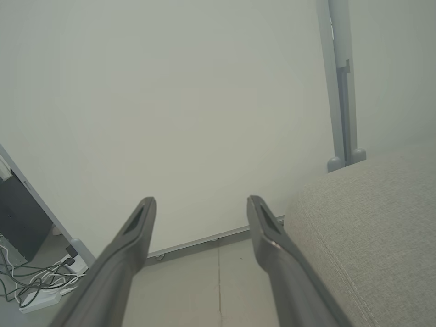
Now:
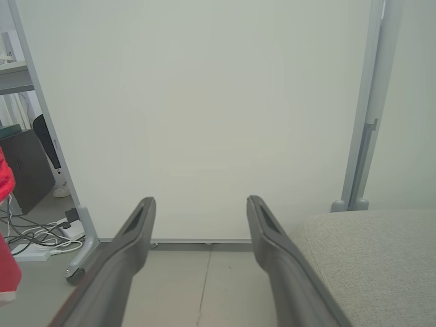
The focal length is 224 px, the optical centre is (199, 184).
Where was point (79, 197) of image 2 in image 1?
[68, 232]
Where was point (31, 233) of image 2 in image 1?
[39, 278]
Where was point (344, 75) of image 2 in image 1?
[299, 23]
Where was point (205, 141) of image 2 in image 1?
[175, 138]
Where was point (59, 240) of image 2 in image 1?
[67, 278]
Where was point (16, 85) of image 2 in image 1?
out of view
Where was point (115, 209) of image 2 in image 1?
[109, 233]
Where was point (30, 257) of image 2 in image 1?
[42, 304]
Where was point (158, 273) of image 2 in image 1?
[171, 285]
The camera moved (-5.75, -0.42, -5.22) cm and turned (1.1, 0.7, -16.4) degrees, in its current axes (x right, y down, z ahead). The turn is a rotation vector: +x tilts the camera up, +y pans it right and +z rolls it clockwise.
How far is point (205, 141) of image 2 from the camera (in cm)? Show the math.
Match in image 1: (175, 138)
Lens distortion: small
Without the rotation = (175, 138) rotated by (-1.1, -0.7, 16.4) degrees = (186, 137)
Shift in x = 186 - 205 = -19 px
Pixels from centre = 186 - 199 = -13 px
Depth = (focal length * move right - pixels from centre * move ahead) / shift = (224 * (-5.75) - (-13) * (-5.22)) / (-19) = (-1288 - 67.86) / (-19) = -1355.86 / (-19) = 71.4 cm
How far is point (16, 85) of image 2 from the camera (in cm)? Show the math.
Match in image 1: out of view, so can't triangulate
Estimated depth ~ 81.9 cm
